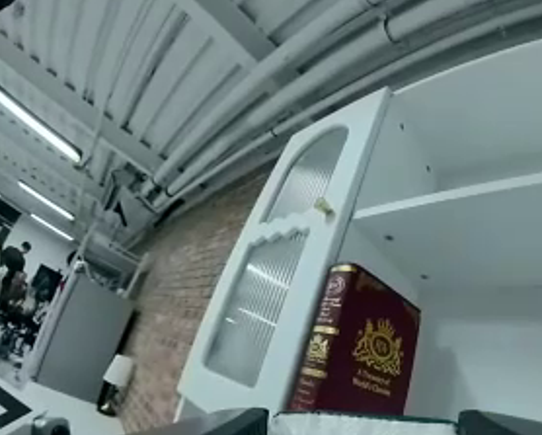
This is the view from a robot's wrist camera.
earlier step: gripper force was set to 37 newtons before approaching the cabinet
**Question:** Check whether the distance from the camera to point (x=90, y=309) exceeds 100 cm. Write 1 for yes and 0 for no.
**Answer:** 1

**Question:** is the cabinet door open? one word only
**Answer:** yes

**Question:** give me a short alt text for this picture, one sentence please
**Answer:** a tilted view of a dark red book with gold decoration by an open white cabinet, with a brick wall and exposed ceiling pipes behind.

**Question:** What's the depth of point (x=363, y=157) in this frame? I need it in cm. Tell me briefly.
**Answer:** 46.7 cm, roughly.

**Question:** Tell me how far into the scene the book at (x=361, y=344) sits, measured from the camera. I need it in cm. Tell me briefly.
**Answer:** Roughly 30.9 cm from the viewpoint.

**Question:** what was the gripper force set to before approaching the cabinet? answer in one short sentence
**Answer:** the gripper force was set to 37 newtons.

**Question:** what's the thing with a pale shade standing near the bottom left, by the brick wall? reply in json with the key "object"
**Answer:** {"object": "lamp"}

